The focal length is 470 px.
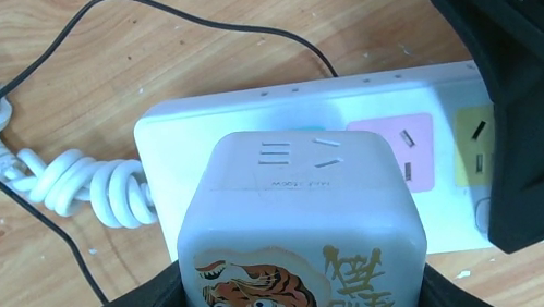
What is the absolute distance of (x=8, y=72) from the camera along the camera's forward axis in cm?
24.9

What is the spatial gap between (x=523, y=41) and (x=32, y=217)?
24.3 centimetres

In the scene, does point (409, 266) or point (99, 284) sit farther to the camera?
point (99, 284)

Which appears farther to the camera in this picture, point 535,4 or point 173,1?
point 173,1

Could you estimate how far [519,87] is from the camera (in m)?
0.14

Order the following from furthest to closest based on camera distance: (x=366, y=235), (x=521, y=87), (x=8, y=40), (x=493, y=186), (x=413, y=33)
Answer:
(x=8, y=40) > (x=413, y=33) > (x=493, y=186) > (x=521, y=87) > (x=366, y=235)

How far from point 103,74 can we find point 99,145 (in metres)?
0.04

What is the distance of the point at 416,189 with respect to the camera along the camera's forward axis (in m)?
0.19

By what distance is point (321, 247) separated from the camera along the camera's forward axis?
9.7 centimetres

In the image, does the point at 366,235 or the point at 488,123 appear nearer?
the point at 366,235

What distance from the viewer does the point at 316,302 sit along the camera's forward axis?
0.335 feet

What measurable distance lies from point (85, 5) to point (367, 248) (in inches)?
7.34

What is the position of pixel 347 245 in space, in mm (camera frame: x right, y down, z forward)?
(16, 19, 97)

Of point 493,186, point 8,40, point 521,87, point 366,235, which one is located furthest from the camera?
point 8,40

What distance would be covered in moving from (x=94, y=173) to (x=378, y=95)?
0.425 ft

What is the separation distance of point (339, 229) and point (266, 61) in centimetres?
14.8

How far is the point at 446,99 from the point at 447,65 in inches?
0.65

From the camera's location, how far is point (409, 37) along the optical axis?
222 millimetres

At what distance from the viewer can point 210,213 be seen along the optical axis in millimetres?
102

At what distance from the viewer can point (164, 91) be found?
0.24m

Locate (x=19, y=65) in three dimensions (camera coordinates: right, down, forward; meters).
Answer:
(-0.125, -0.043, 0.248)

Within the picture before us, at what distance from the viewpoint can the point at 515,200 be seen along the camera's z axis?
0.17 meters

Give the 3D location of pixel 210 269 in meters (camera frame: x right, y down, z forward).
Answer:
(-0.013, 0.025, 0.102)
